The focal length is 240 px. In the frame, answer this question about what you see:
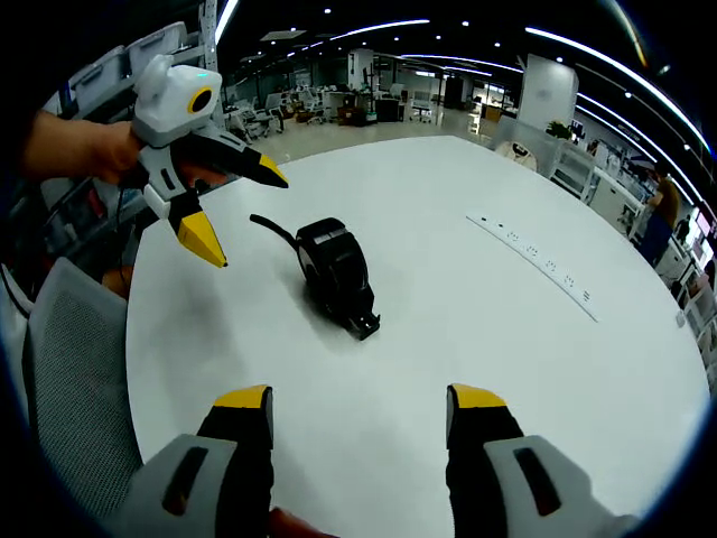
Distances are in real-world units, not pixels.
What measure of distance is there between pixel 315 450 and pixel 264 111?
16.384ft

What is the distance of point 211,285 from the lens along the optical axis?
0.264 m

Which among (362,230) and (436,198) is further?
(436,198)

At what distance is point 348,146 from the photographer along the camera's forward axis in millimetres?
2902

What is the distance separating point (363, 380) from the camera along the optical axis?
19.3 centimetres

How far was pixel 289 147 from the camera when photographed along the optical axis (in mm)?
3009

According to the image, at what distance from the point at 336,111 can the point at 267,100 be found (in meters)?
1.453

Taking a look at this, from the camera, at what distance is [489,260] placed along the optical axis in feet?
0.989

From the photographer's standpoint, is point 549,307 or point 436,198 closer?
point 549,307

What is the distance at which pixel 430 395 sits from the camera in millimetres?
182

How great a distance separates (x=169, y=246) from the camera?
325 mm

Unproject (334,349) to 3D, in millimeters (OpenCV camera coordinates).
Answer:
(-27, 68, 214)

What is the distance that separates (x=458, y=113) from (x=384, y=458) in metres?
6.364

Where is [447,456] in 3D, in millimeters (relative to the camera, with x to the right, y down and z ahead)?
(68, 146, 143)

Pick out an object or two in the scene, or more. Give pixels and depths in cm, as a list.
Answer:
- tape measure (337, 275): 19.5 cm

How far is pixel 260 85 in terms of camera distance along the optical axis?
12.181ft

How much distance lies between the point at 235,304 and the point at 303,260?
10.2cm

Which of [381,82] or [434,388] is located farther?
[381,82]
